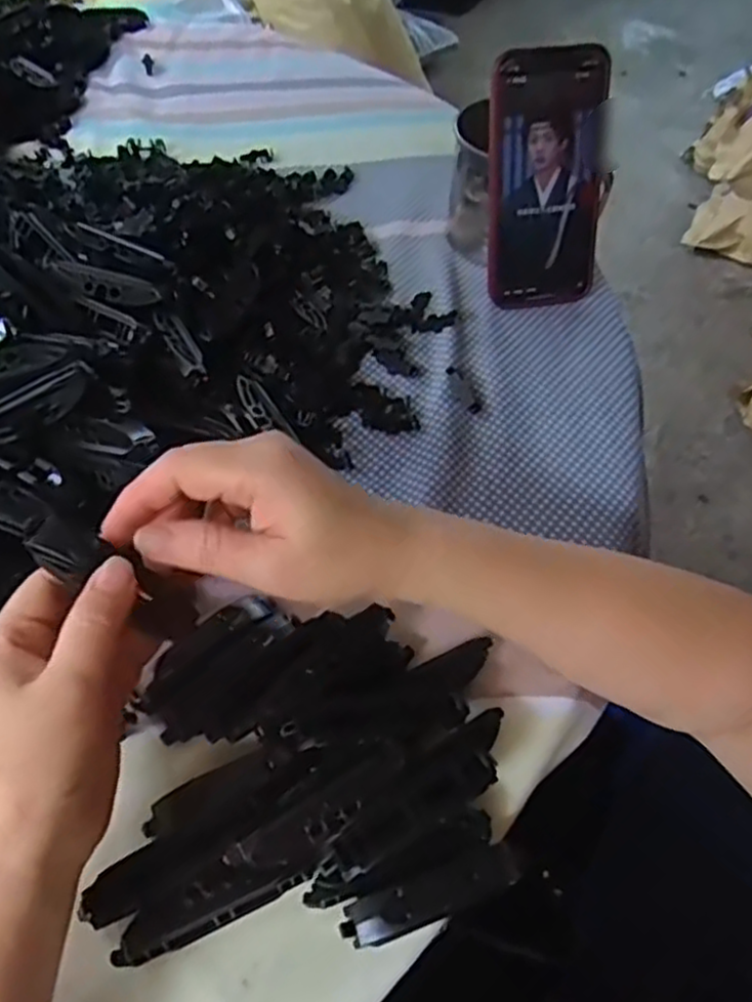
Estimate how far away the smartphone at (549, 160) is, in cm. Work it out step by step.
Edges: (550, 45), (547, 304)
Actual size across the view ≈ 17.3 cm
Size in pixels = sqrt((550 - 547)^2 + (304 - 45)^2) = 259 px
Focal length ≈ 740 px
Distance from the camera = focal length * actual size / size in pixels = 740 * 17.3 / 259 = 49.4 cm
